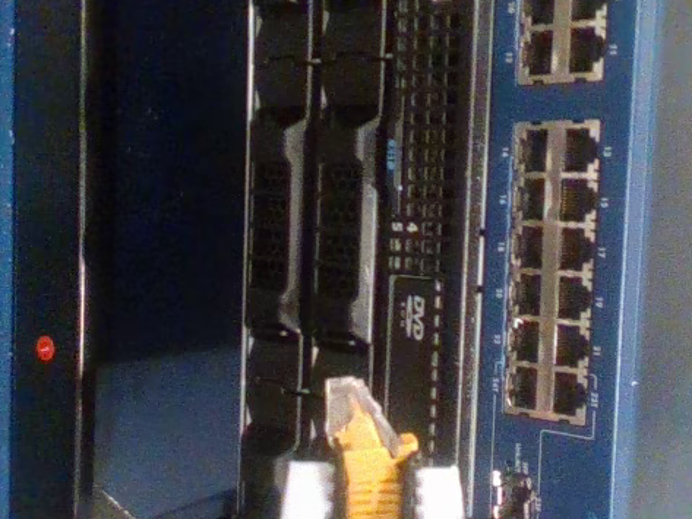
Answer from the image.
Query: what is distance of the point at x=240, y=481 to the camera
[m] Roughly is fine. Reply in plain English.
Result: Looking through the camera, the point at x=240, y=481 is about 0.31 m away.
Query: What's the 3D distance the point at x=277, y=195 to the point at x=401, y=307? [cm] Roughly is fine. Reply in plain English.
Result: From the point at x=277, y=195 to the point at x=401, y=307 it is 6 cm.
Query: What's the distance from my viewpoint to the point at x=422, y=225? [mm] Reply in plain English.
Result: The point at x=422, y=225 is at a depth of 271 mm.
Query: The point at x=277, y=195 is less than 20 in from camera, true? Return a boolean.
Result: True
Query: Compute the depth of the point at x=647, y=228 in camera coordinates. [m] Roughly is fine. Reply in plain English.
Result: The range from the camera to the point at x=647, y=228 is 0.26 m.
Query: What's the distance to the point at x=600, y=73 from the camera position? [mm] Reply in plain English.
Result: In this image, the depth of the point at x=600, y=73 is roughly 249 mm.
